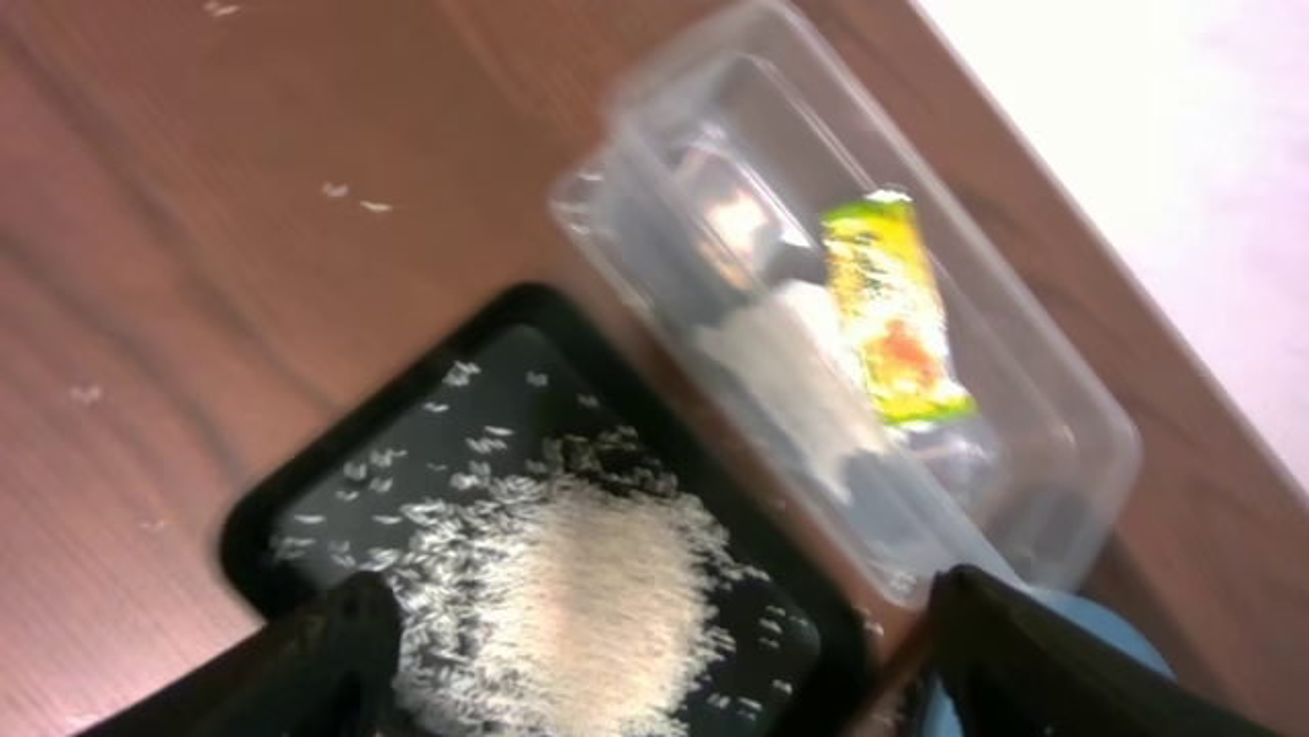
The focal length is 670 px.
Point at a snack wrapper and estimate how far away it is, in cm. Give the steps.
Location: (880, 265)
Edges: (852, 203), (920, 422)
Apparent size = √((920 − 852)² + (422 − 203)²) = 229 px
Real size ≈ 13.2 cm
Depth = focal length × real size / apparent size = 670 × 13.2 / 229 = 38.6 cm
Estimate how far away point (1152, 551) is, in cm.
48.5
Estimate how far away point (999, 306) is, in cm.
36.3
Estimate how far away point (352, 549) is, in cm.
30.4
